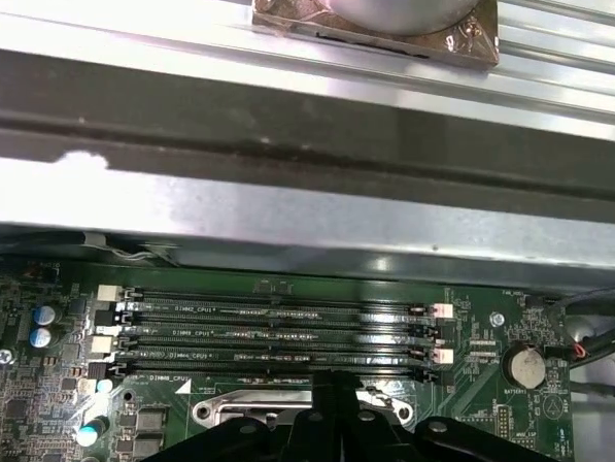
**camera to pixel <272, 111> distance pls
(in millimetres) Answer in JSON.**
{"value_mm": 48}

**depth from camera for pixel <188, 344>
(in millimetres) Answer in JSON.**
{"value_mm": 181}

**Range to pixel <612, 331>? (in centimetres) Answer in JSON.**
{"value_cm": 24}

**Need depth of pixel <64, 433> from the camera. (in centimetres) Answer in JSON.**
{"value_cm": 17}

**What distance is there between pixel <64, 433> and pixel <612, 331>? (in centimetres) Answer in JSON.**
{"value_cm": 29}

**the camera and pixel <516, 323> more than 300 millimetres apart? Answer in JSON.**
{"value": false}

